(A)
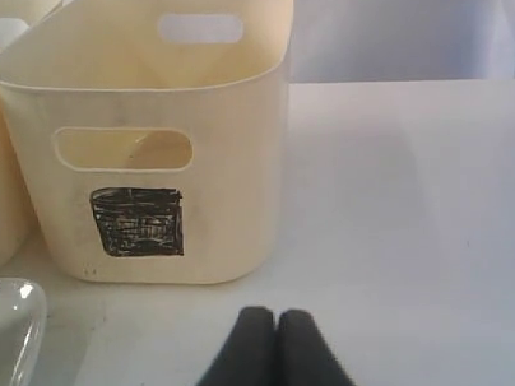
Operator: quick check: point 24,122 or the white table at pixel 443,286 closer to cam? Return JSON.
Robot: {"value": "point 24,122"}
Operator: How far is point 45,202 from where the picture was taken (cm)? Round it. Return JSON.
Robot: {"value_cm": 38}
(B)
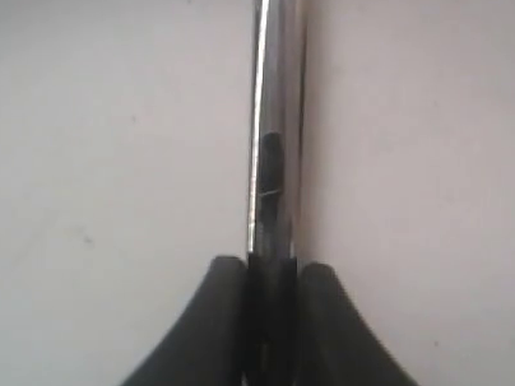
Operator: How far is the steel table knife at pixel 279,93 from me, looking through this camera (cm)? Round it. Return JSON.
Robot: {"value_cm": 12}
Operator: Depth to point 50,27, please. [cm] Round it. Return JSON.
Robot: {"value_cm": 13}
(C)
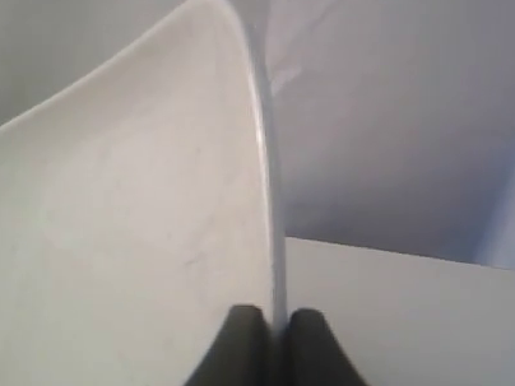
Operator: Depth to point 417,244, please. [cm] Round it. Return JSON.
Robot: {"value_cm": 61}
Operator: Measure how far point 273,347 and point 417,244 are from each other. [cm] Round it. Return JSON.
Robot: {"value_cm": 53}
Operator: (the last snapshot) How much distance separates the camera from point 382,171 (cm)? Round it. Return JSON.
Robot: {"value_cm": 56}
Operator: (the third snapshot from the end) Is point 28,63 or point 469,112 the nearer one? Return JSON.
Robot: {"value": "point 28,63"}
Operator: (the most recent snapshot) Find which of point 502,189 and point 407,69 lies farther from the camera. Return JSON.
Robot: {"value": "point 502,189"}
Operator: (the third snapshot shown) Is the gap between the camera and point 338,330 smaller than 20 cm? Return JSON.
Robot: {"value": false}
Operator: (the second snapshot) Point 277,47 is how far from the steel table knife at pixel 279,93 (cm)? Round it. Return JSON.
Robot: {"value_cm": 1}
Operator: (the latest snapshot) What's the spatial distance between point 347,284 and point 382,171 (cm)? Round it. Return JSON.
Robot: {"value_cm": 12}
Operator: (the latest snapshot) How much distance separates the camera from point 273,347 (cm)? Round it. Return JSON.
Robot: {"value_cm": 11}
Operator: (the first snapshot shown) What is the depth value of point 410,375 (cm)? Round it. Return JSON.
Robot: {"value_cm": 35}
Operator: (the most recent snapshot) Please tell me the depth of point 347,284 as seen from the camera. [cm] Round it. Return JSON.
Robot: {"value_cm": 49}
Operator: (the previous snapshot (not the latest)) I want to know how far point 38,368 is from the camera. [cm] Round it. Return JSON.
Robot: {"value_cm": 13}
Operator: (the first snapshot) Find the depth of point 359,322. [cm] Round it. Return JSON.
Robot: {"value_cm": 39}
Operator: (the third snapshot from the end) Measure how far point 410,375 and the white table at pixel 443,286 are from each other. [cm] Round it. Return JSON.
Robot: {"value_cm": 8}
